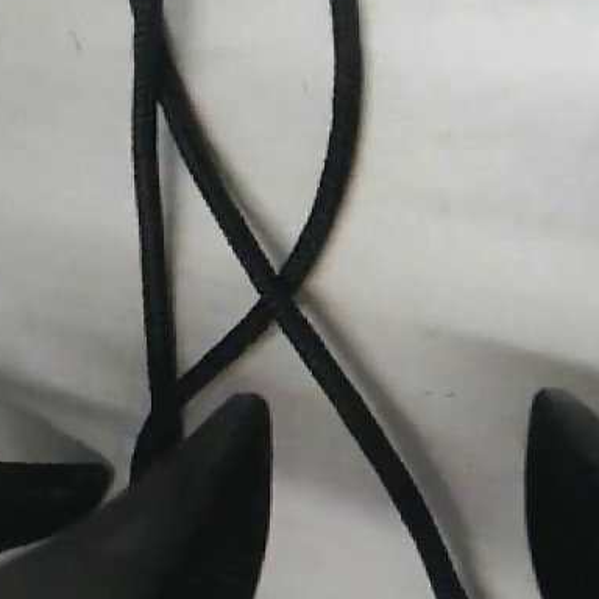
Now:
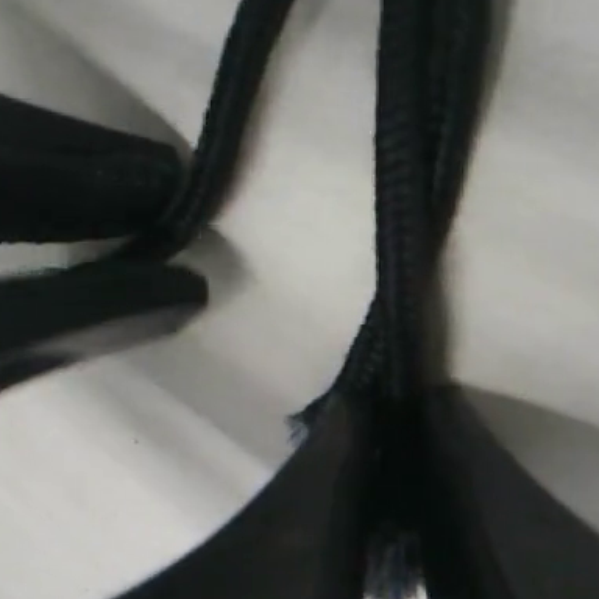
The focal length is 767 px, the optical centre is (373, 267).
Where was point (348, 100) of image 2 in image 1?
hidden
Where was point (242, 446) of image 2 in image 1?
out of view
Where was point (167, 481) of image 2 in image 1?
out of view
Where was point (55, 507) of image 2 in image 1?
out of view
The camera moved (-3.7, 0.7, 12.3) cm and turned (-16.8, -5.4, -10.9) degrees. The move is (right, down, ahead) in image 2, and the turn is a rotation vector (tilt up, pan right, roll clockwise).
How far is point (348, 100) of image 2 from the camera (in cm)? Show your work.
Match in image 1: hidden, so can't triangulate
Estimated depth ≈ 11.2 cm
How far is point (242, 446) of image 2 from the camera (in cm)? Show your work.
Match in image 1: out of view, so can't triangulate
Estimated depth ≈ 15.0 cm
